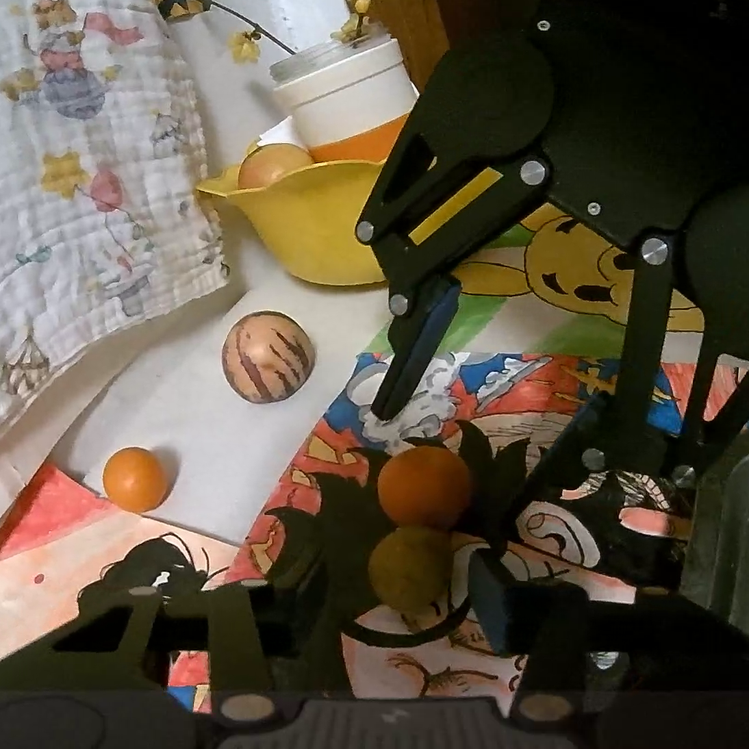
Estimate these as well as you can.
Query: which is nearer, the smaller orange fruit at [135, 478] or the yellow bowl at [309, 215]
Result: the smaller orange fruit
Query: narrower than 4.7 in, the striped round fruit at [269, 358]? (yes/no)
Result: yes
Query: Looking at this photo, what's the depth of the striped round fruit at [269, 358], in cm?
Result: 25.1 cm
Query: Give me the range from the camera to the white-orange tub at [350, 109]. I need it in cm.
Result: 25.2 cm
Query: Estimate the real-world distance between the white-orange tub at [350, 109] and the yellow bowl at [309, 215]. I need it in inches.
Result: 2.8 in
